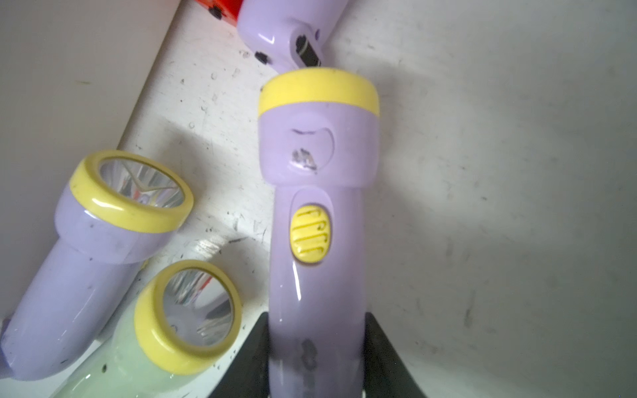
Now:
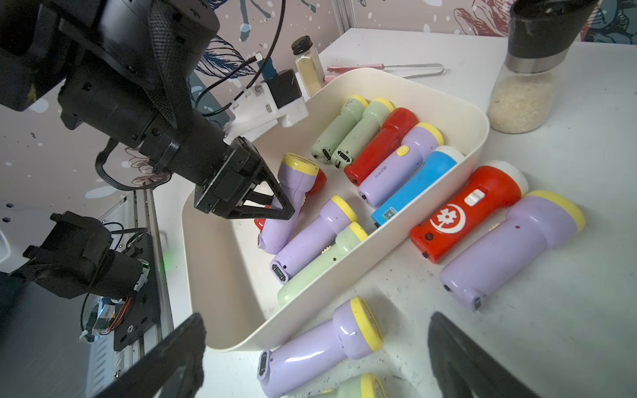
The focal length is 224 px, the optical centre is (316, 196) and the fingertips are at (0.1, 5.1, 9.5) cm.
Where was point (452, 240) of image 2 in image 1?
out of view
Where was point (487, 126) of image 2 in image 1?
out of view
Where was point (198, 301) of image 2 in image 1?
out of view
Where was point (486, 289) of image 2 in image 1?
[318, 18]
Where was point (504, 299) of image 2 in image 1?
[359, 39]
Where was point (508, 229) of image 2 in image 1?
out of view
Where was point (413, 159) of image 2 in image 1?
out of view
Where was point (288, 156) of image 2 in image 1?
out of view
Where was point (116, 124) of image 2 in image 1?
out of view
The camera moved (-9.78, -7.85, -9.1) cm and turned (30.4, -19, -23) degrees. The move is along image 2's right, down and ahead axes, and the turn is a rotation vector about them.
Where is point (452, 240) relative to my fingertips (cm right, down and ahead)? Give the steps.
Same point in image 1: out of view, so can't triangulate
Estimated depth ~ 22.2 cm
Right of the camera ~ 13.5 cm
Down from the camera ~ 4.0 cm
Offset = (right, down, depth) - fingertips = (13.5, 4.0, 22.2) - (0.1, 5.1, 9.5) = (13.4, -1.1, 12.7) cm
Is that point where the fingertips would close? no
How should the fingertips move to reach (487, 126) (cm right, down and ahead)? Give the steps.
Same point in image 1: out of view, so can't triangulate
Estimated depth ~ 21.8 cm
Right of the camera ~ 16.7 cm
Down from the camera ~ -6.4 cm
Offset = (right, down, depth) - fingertips = (16.7, -6.4, 21.8) - (0.1, 5.1, 9.5) = (16.6, -11.5, 12.3) cm
Is that point where the fingertips would close? no
